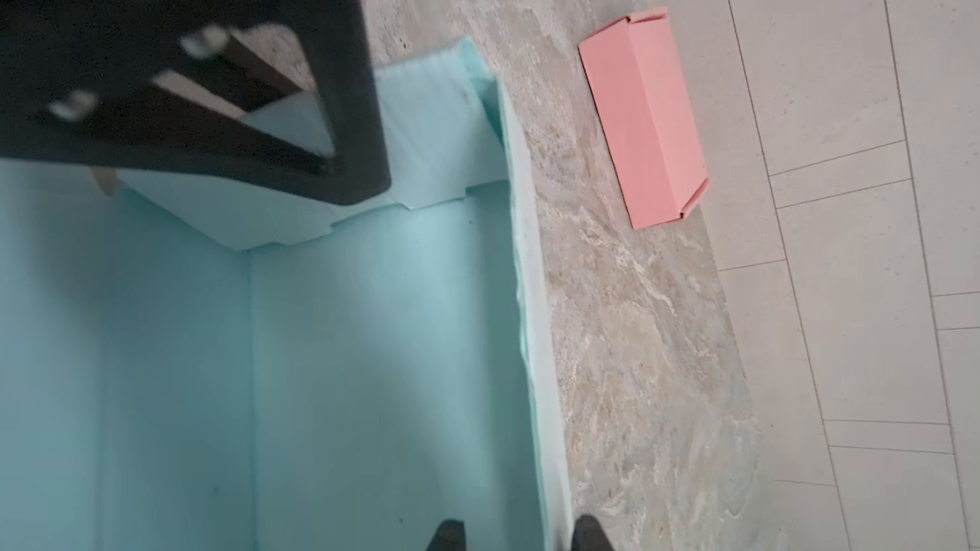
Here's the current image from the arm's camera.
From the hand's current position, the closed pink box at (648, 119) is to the right.
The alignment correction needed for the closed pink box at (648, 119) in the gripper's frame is 0.114 m to the right and 0.030 m up.
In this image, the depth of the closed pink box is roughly 0.361 m.
